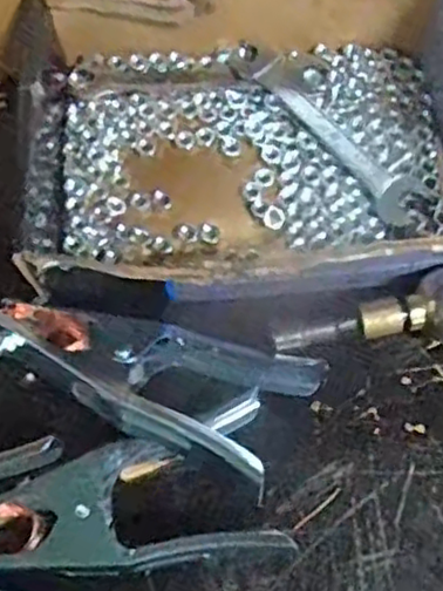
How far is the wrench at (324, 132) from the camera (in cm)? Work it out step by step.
Edge pixels: (236, 59), (410, 220)
Real size across the view ≈ 14.0 cm
Size in the image = √((410 - 236)² + (220 - 59)²) = 237 px
Focal length ≈ 760 px
Distance from the camera = focal length × real size / size in the image = 760 × 14.0 / 237 = 44.9 cm
